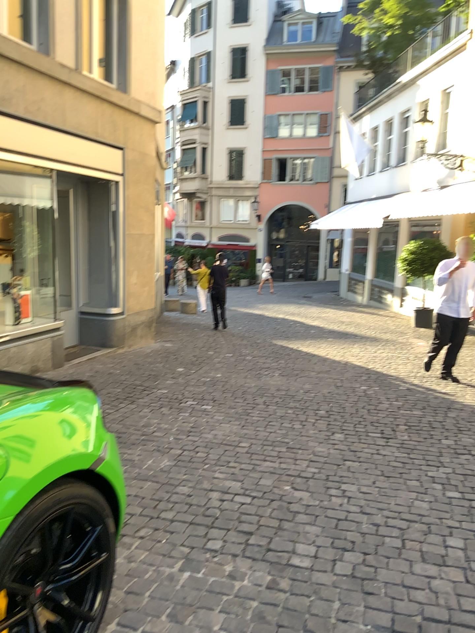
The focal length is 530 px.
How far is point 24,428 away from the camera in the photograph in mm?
1560

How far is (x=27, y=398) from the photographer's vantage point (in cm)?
182

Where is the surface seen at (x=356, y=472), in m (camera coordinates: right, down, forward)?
(0.83, 1.13, 3.65)

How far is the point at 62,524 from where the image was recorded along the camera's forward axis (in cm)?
172

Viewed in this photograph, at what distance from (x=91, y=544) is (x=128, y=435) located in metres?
2.19

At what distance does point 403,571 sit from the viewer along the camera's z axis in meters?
2.43

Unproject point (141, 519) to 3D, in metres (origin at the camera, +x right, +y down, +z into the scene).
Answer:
(-0.52, 1.13, 2.85)

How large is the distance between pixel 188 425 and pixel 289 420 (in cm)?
89

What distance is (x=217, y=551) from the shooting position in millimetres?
2562

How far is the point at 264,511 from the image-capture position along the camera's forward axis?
2992 millimetres

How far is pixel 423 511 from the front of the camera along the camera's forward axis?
3.02m

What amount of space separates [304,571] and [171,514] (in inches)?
33.5

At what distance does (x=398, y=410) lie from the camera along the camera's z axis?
4.86m

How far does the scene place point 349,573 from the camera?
241 centimetres

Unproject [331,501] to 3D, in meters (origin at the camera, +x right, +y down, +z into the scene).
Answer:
(0.57, 1.15, 3.16)
